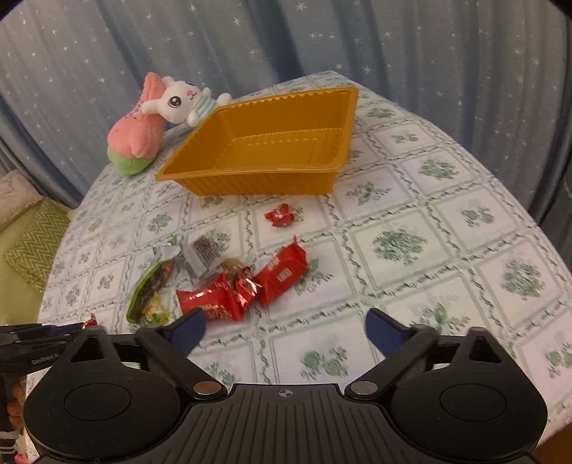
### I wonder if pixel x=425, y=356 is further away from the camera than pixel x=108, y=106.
Nope.

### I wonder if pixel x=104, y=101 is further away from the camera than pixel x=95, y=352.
Yep.

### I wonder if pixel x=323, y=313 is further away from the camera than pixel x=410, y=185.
Nope.

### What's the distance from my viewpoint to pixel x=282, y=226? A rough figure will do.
~12 in.

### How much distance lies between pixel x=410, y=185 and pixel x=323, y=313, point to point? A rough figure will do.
~7 in.

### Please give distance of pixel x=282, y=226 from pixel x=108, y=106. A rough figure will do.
~38 in.

